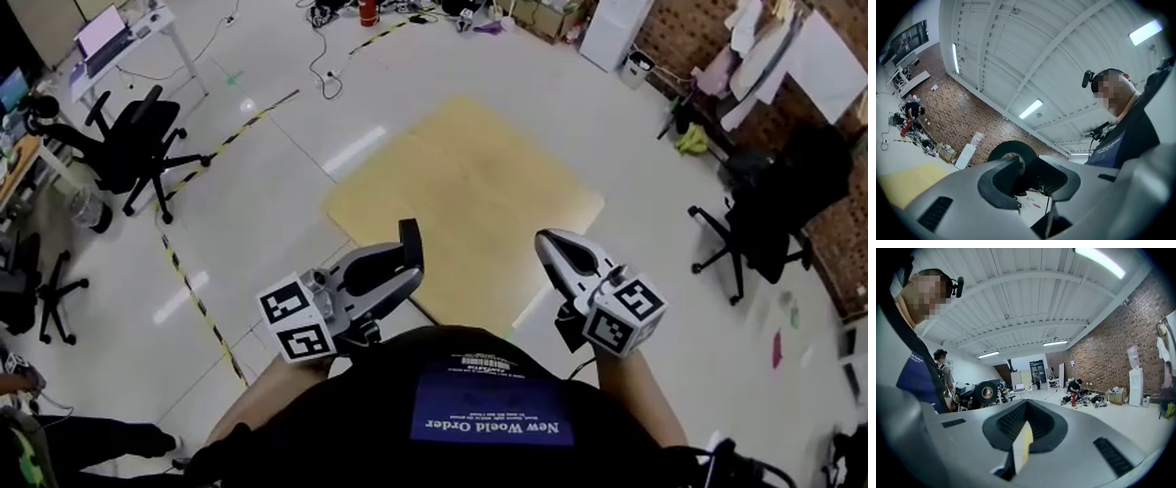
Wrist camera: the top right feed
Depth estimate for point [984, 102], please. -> Roughly 2.696 m from the viewpoint.
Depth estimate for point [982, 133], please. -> Roughly 2.327 m from the viewpoint.
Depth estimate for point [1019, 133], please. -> Roughly 3.092 m from the viewpoint.
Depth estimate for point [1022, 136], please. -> Roughly 3.106 m from the viewpoint.
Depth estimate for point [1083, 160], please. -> Roughly 3.075 m from the viewpoint.
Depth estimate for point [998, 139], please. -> Roughly 2.565 m from the viewpoint.
